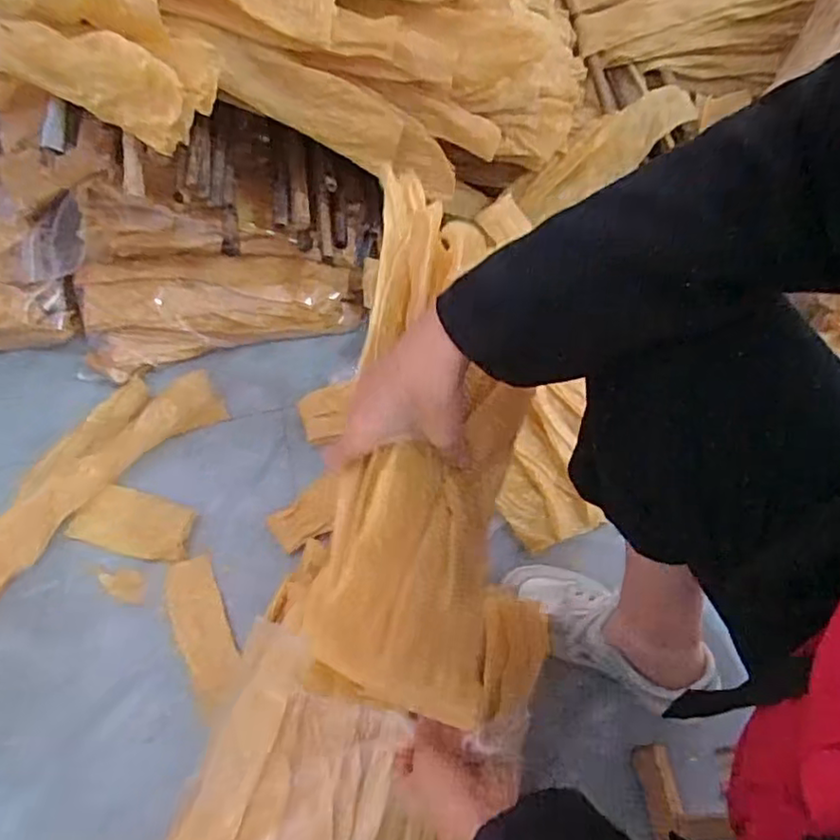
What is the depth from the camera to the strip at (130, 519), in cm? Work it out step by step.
Opposite edges: (72, 519), (188, 551)
Real size parallel to the image plane ≈ 14.8 cm
Apparent size = √((188 − 72)² + (551 − 519)²) = 120 px
Focal length ≈ 640 px
Distance from the camera = focal length × real size ÷ apparent size = 640 × 14.8 ÷ 120 = 78.9 cm
